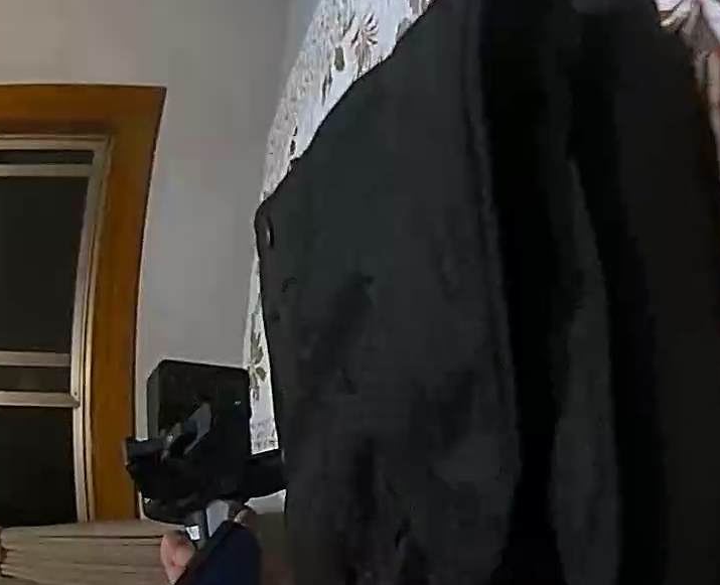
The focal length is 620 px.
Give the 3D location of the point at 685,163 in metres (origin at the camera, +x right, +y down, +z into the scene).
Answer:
(0.062, -0.027, 0.108)

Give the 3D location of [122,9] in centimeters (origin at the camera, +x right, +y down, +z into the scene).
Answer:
(-86.9, -97.2, 188.7)

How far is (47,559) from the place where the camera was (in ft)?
4.57

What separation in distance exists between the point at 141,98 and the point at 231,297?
731mm

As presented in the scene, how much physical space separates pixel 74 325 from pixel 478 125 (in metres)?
1.90

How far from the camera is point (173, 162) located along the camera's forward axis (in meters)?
1.86

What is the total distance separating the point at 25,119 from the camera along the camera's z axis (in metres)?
1.78

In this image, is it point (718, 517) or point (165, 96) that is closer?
point (718, 517)

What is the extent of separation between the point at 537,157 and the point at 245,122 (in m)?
1.94

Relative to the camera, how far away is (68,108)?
5.961 feet

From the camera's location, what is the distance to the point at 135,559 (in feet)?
4.72

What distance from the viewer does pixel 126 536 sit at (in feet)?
4.82

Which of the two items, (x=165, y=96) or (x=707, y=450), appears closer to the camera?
(x=707, y=450)

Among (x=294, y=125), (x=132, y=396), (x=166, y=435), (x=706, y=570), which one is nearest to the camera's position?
(x=706, y=570)

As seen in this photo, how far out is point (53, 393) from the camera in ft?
5.67

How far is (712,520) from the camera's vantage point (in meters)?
0.10

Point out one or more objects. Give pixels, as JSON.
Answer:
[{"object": "pants", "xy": [508, 344]}]

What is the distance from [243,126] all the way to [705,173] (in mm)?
1938
